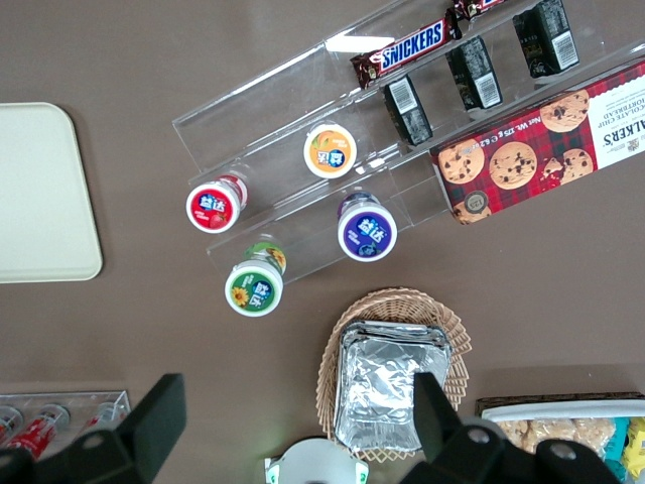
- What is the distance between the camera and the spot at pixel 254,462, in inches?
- 27.6 inches
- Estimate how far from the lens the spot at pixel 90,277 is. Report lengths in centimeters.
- 61.7 centimeters
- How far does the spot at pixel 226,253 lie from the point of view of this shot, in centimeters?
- 57.9 centimeters
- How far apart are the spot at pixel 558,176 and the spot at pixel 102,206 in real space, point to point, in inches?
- 23.5 inches
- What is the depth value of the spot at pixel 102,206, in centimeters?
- 58.9 centimeters
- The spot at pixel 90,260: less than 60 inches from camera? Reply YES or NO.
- YES
